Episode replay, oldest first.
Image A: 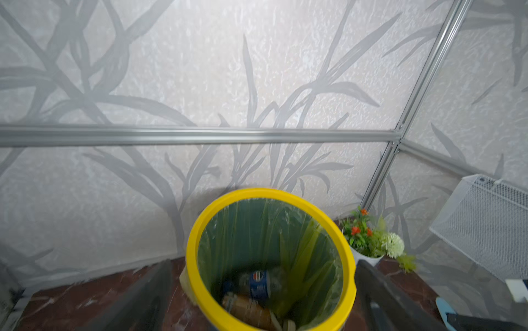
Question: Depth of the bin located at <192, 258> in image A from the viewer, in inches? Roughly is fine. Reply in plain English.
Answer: 10 inches or so.

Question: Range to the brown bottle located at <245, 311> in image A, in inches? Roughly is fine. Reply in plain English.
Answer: It's about 14 inches away.

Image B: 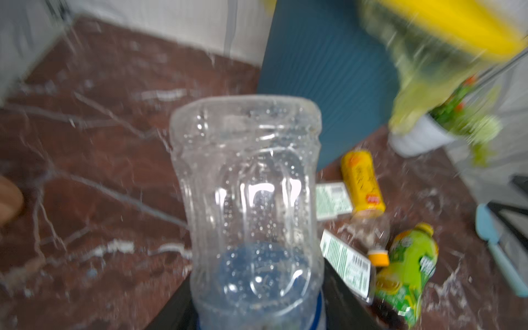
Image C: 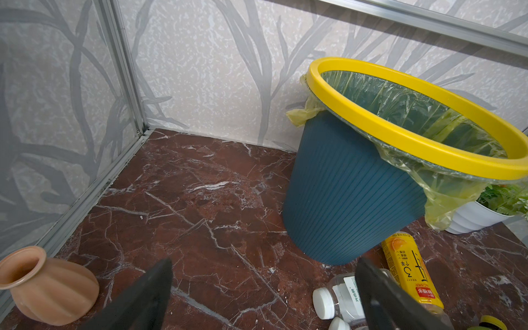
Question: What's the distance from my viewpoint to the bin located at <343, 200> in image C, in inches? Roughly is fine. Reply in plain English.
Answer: Close to 10 inches.

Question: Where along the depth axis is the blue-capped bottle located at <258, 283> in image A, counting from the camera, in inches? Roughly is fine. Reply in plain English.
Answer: Approximately 17 inches.

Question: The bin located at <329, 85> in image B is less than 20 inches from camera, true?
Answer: yes

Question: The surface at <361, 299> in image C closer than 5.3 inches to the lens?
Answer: yes

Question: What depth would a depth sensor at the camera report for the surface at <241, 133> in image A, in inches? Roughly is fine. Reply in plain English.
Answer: It's about 19 inches away.

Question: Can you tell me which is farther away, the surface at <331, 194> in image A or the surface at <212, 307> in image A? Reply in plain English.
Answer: Probably the surface at <331, 194> in image A.

